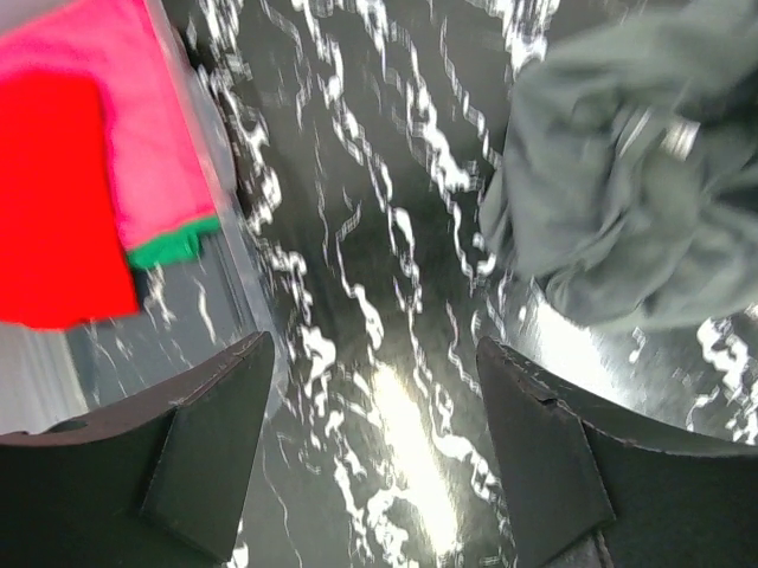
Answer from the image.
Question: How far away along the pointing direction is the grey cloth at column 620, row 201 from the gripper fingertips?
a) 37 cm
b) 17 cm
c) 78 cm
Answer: b

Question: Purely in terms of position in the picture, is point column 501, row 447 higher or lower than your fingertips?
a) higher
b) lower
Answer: b

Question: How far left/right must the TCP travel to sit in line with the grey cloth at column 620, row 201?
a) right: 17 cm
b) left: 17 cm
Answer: a

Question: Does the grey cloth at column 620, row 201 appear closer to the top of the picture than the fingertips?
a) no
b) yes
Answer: b

